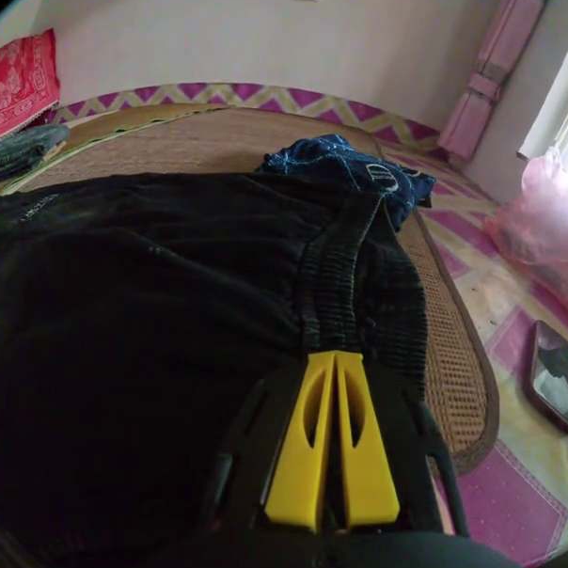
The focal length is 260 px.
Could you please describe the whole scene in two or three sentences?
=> A gripper with yellow fingertips is positioned at the waistband of a black garment spread on a woven mat. A crumpled blue garment lies beyond it, with more fabric at the left edge and a pink plastic bag and a phone-like object on the right. The floor has a colourful pattern, and a tied pink curtain hangs near the pale wall.
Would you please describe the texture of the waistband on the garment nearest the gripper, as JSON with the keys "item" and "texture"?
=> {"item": "waistband", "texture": "gathered and ribbed"}
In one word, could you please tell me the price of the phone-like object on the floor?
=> Unknown
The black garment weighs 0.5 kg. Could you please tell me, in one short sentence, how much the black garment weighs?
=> The black garment weighs 0.5 kg.
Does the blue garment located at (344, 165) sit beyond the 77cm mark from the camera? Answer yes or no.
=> No.
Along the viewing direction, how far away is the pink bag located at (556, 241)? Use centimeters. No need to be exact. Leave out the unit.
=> 51
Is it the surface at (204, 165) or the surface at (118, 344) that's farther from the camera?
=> surface at (204, 165)
